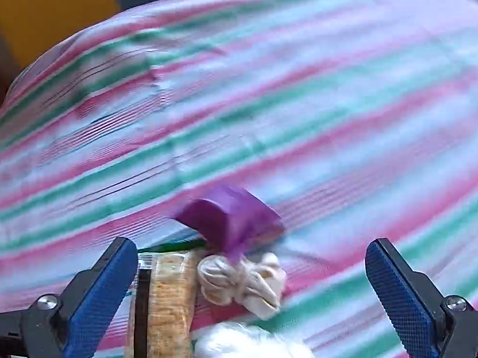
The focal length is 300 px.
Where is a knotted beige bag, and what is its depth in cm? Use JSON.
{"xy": [243, 282], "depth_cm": 16.5}
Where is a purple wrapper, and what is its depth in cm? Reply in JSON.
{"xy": [234, 214], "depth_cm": 17.9}
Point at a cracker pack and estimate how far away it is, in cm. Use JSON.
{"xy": [166, 311], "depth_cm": 15.8}
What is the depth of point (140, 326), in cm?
15.2
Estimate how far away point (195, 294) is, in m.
0.185
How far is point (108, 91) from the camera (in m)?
0.330
